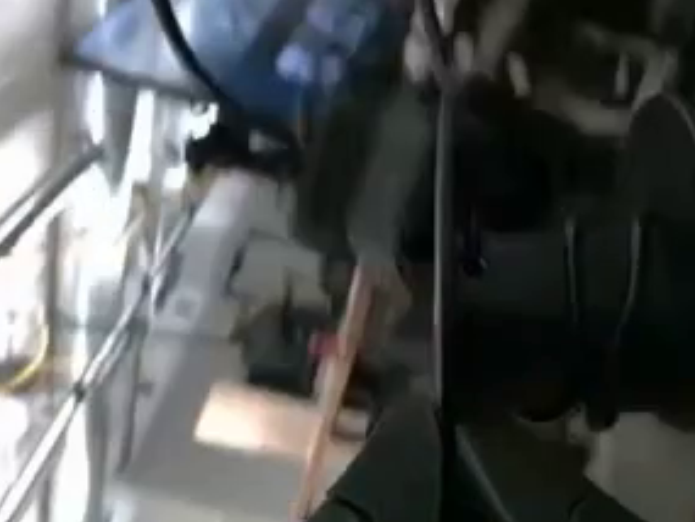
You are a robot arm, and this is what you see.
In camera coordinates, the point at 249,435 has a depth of four hundred thirty-three centimetres.
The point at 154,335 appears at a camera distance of four hundred seventy-seven centimetres.
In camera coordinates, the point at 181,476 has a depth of four hundred seventy-nine centimetres.
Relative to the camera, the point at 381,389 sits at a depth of three hundred eighty-two centimetres.
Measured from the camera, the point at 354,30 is one hundred twenty-nine centimetres away.
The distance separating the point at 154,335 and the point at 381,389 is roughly one hundred sixty-four centimetres.
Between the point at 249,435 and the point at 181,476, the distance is seventy-five centimetres.
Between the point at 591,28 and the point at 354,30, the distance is forty-two centimetres.
